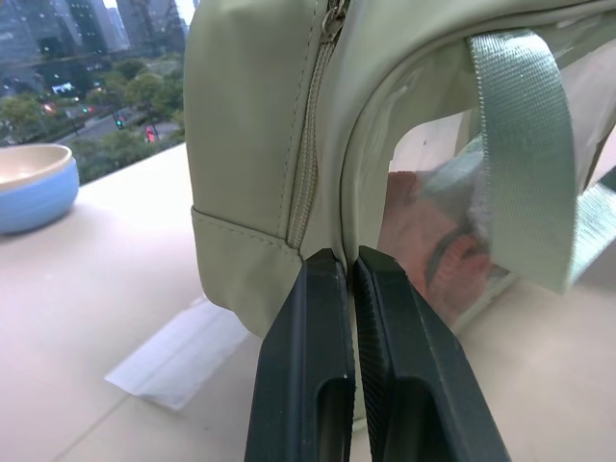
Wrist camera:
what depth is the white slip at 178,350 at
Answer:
22.7 cm
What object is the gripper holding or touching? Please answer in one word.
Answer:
Bag
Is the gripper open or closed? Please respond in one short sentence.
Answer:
The gripper is closed.
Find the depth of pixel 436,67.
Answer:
8.9 cm
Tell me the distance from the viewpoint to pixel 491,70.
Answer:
8.3 cm
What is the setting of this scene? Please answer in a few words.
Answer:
A pale surface overlooking a city
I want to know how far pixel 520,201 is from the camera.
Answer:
9.4 cm
